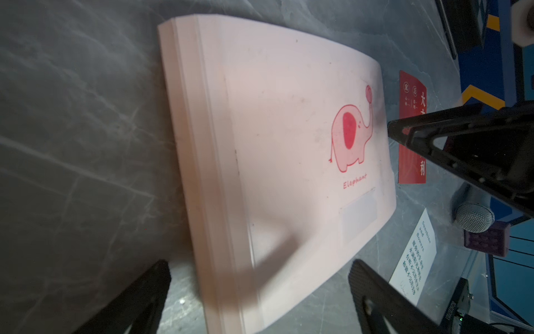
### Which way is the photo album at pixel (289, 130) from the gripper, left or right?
right

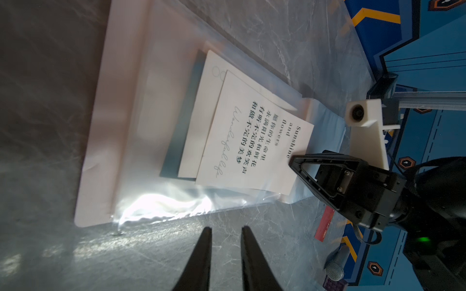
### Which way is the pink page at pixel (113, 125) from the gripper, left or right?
left

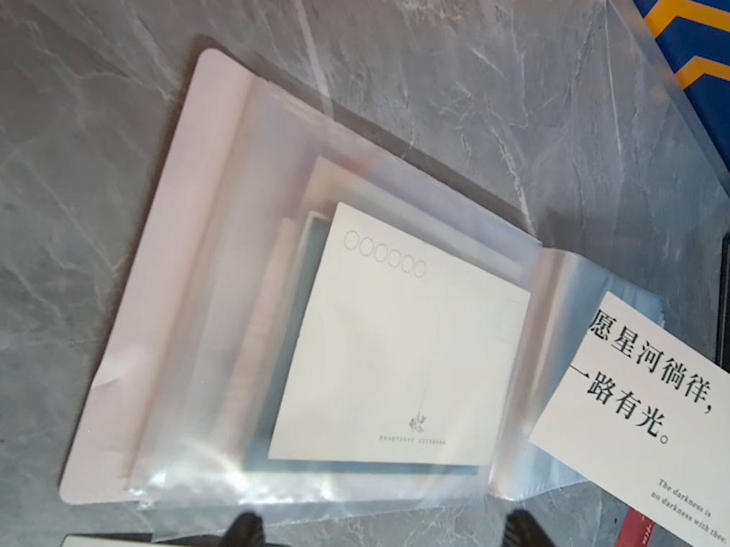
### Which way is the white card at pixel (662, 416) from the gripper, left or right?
right

